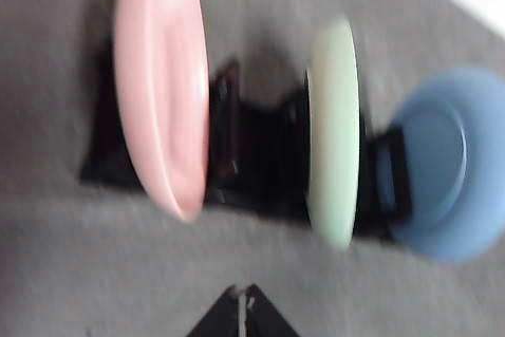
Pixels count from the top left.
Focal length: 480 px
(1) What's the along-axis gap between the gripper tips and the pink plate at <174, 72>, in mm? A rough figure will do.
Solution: 263 millimeters
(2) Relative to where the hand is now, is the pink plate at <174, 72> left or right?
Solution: left
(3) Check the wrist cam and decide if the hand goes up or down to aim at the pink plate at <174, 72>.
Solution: up
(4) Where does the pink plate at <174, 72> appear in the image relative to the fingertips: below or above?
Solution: above
